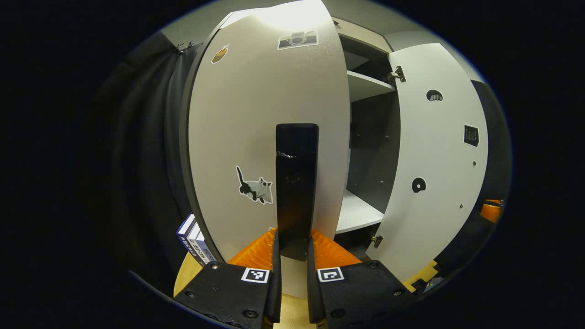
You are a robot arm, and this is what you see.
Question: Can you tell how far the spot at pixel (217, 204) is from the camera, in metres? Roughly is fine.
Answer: ~0.14 m

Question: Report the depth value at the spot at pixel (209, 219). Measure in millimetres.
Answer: ~145 mm

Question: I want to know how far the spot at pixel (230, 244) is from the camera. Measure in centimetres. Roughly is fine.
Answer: ~16 cm

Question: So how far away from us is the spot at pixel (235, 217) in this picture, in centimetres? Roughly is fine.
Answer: ~15 cm

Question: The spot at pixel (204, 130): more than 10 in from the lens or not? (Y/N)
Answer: N

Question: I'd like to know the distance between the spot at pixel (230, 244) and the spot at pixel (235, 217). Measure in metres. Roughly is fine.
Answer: ~0.05 m

